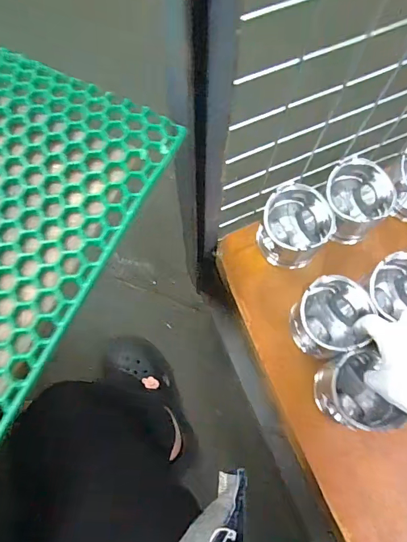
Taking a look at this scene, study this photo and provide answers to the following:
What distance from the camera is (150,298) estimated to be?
85.5 cm

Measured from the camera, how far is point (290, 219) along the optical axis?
593 mm

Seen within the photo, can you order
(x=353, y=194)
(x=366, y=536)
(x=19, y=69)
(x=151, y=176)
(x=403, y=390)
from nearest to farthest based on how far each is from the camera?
1. (x=151, y=176)
2. (x=19, y=69)
3. (x=403, y=390)
4. (x=366, y=536)
5. (x=353, y=194)

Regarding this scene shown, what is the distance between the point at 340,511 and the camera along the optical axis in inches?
20.16

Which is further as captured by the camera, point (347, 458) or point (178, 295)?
point (178, 295)

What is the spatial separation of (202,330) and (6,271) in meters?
0.68

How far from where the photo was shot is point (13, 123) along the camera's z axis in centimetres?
22.3

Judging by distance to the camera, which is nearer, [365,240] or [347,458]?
[347,458]

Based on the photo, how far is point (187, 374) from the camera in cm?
85.1

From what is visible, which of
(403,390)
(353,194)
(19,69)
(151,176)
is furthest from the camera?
(353,194)

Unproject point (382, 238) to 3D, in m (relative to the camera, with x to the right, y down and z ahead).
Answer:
(0.262, -0.048, 0.617)

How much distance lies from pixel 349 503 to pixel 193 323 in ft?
1.44

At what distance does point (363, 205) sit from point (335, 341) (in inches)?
7.78

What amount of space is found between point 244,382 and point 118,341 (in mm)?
295

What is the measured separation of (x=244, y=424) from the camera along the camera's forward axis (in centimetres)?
81.4

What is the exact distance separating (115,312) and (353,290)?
480mm

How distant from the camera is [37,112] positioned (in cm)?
22.4

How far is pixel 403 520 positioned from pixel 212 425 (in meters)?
0.39

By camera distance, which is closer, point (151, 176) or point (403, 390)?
point (151, 176)

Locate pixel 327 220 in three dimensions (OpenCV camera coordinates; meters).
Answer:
(0.159, -0.065, 0.543)

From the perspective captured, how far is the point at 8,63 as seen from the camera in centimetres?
24.0

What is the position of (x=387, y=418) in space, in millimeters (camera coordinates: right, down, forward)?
(222, 178, 507)

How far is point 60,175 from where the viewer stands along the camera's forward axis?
21.4 cm
